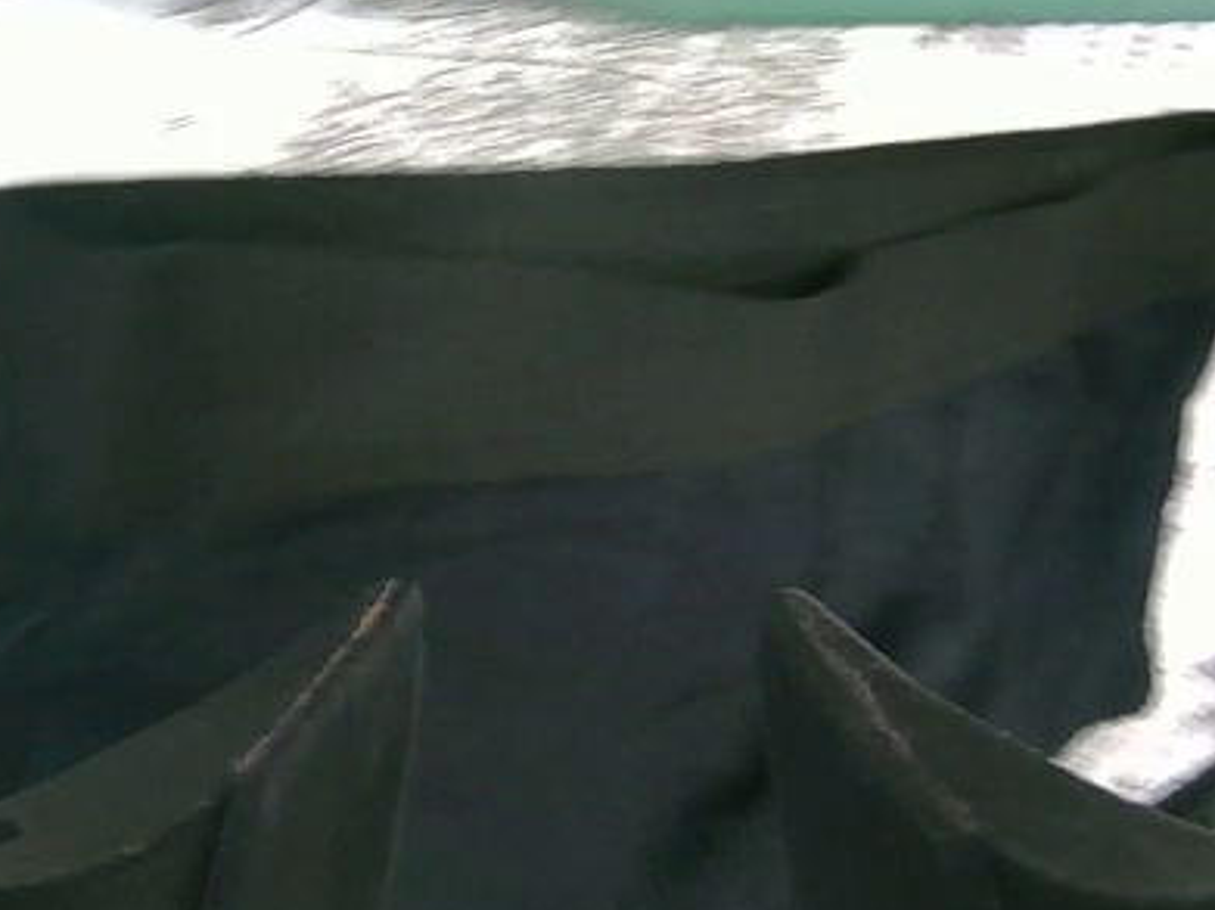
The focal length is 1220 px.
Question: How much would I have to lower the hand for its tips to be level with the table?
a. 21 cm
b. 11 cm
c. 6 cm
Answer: c. 6 cm

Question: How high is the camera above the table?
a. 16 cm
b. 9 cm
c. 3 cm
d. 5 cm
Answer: a. 16 cm

